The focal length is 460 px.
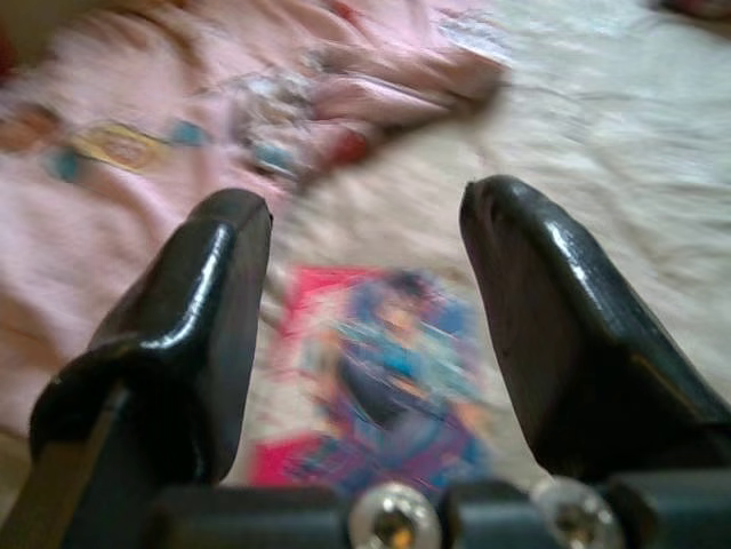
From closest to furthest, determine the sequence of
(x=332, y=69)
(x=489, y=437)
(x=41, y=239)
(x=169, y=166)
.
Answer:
1. (x=489, y=437)
2. (x=41, y=239)
3. (x=169, y=166)
4. (x=332, y=69)

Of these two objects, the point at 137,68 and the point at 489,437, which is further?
the point at 137,68

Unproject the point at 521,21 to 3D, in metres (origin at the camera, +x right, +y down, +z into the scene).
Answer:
(0.291, -0.450, 0.822)

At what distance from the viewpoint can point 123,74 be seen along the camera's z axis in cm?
61.3

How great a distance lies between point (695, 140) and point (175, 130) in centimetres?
61.9

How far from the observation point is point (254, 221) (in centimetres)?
8.5

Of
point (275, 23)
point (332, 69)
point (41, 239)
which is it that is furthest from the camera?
point (275, 23)

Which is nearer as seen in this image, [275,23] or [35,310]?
[35,310]

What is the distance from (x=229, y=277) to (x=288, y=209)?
404 mm

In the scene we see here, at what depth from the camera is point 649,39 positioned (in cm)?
77.6

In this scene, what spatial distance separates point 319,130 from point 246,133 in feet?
0.257

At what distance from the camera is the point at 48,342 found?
1.065ft

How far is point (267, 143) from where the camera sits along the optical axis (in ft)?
1.559

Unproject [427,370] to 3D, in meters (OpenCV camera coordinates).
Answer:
(0.048, 0.073, 0.333)

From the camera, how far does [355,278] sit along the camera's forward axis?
0.397m

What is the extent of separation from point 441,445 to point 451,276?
15.8 cm

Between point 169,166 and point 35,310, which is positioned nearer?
point 35,310

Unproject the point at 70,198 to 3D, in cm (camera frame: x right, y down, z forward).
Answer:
(-26.1, -6.4, 41.0)

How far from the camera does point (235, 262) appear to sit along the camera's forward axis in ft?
0.228

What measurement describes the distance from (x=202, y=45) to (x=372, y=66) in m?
0.262

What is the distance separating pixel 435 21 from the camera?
0.779 m

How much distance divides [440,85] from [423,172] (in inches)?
5.70

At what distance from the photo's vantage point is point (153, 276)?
0.064 metres
